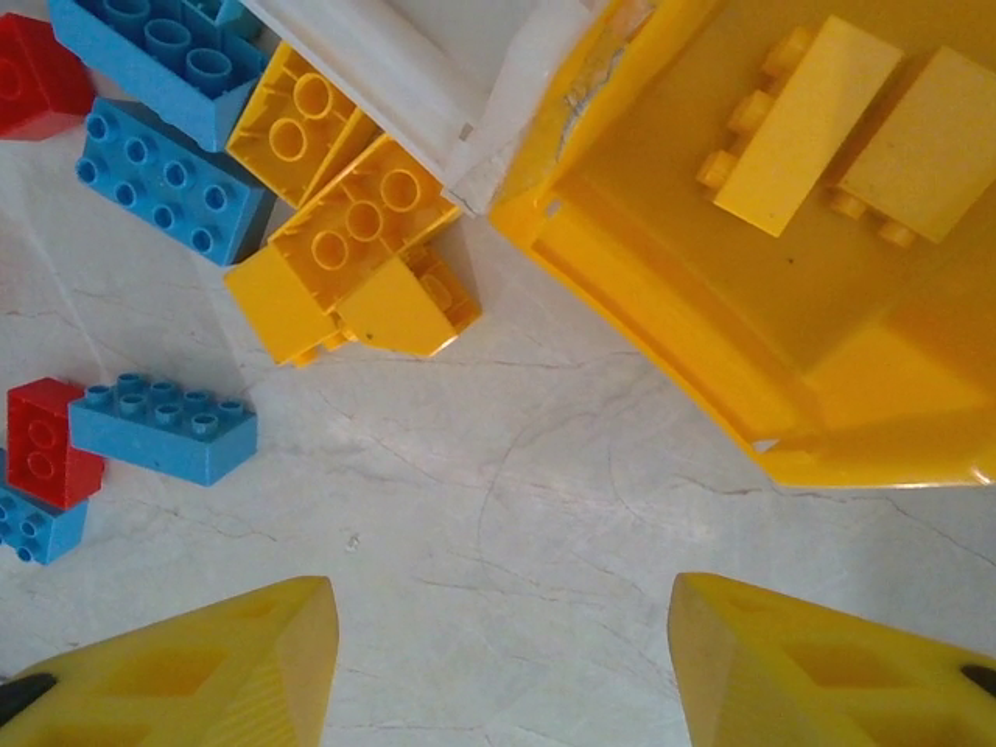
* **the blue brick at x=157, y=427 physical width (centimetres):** 3.6
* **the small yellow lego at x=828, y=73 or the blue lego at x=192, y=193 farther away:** blue lego
